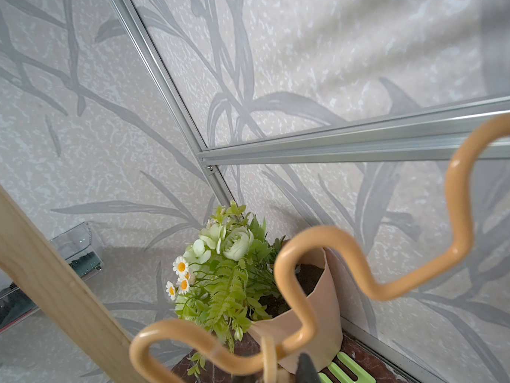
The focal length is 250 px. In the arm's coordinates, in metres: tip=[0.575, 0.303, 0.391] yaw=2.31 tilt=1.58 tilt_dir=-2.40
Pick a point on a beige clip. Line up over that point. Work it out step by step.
Beige clip: pixel (268, 378)
Where the gripper would land: (274, 363)
Gap right in the picture ≈ 0.004 m
Gap up in the picture ≈ -0.015 m
Picture right, in the arm's axes = (cos(yaw), sin(yaw)) = (cos(2.31), sin(2.31)) = (-0.674, 0.739)
Picture up, in the arm's axes = (-sin(yaw), cos(yaw)) = (-0.739, -0.674)
Move = gap right × picture right + gap up × picture up = 0.004 × (-0.674, 0.739) + (-0.015) × (-0.739, -0.674) = (0.008, 0.013) m
New position = tip + move = (0.575, 0.303) + (0.008, 0.013) = (0.583, 0.316) m
Length of the move = √(0.008² + 0.013²) = 0.015 m
Lined up before moving (within 0.02 m)? 0.015 < 0.02, so yes
